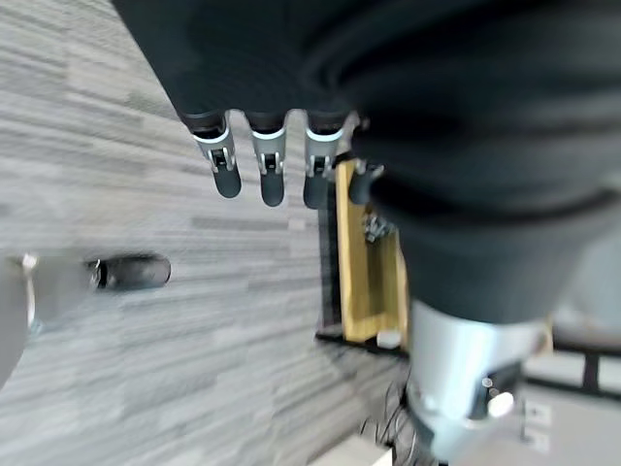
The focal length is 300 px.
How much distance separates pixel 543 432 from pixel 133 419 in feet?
4.908

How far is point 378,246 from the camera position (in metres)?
0.972

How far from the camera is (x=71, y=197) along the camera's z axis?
518 millimetres

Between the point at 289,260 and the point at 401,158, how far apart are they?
81.4cm

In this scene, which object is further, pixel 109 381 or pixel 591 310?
pixel 591 310

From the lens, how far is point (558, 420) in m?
1.208

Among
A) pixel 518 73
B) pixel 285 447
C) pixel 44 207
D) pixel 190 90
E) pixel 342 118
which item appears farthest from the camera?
pixel 285 447

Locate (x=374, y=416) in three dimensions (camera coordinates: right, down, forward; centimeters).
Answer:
(20.9, 62.2, 114.7)

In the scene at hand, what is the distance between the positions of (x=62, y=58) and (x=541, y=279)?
737 millimetres

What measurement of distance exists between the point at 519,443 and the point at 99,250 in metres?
1.675

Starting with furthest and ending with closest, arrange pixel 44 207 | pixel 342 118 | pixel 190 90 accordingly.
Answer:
pixel 44 207
pixel 342 118
pixel 190 90

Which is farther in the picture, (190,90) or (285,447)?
(285,447)

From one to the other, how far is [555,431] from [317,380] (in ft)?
3.420

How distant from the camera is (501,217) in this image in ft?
0.201

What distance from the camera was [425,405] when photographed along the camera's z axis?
106mm

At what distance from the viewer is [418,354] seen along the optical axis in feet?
0.323

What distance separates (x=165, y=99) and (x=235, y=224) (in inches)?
11.71

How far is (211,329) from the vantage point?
695 millimetres

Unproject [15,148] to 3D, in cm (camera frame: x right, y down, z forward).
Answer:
(-47.4, -16.2, 46.7)

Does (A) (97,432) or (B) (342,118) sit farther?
(A) (97,432)

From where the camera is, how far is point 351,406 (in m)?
1.057

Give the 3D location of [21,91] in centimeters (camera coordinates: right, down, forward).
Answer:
(-47.1, -25.4, 47.2)

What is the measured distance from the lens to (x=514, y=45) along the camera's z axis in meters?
0.044
